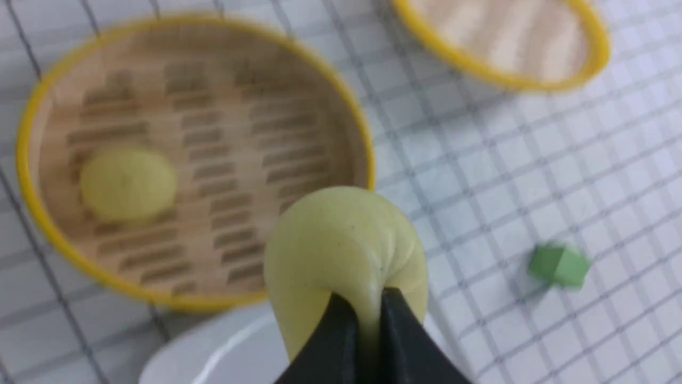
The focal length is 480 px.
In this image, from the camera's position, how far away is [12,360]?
303 mm

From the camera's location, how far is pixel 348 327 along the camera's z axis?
3.70 inches

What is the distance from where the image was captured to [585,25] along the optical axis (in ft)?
1.413

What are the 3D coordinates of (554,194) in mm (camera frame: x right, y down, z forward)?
(209, -4, 480)

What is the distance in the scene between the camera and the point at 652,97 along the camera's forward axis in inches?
21.79

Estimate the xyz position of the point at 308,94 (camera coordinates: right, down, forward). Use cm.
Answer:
(-2.6, -7.6, 35.4)

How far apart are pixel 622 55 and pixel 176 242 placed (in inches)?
20.53

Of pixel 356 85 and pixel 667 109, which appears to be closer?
pixel 356 85

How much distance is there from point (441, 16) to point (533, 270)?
0.242m

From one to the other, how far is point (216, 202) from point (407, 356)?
0.869ft

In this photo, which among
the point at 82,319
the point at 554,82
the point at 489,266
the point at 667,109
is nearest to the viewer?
the point at 82,319

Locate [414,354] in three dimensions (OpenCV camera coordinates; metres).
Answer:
(0.012, 0.027, 0.084)

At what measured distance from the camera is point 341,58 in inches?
16.62

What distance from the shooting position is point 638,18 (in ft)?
1.855

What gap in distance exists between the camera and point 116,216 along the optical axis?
30.3cm

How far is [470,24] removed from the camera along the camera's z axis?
0.409m

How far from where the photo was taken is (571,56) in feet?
1.346

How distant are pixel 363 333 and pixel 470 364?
35.4cm

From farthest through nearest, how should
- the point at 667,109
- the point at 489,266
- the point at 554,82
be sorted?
1. the point at 667,109
2. the point at 489,266
3. the point at 554,82

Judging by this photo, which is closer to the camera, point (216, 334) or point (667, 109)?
point (216, 334)

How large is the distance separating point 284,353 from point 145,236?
0.427 ft

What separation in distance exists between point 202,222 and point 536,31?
326 millimetres

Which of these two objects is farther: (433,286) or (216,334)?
(433,286)
